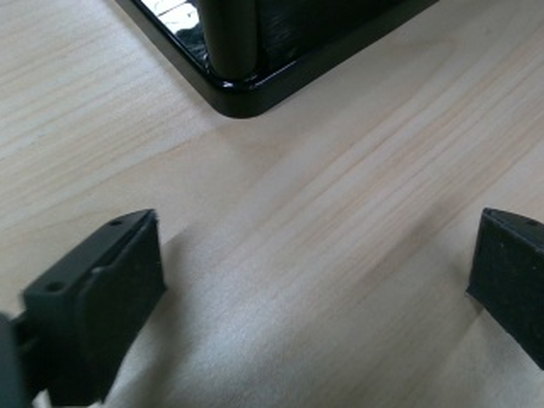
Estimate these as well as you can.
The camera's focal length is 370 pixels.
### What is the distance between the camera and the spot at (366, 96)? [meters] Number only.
0.126

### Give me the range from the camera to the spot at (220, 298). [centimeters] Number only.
10.0

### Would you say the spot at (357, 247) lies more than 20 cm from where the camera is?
nope

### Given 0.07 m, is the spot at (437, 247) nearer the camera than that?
nope

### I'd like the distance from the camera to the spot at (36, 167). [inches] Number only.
4.7

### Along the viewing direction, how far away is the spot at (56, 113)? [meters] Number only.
0.127

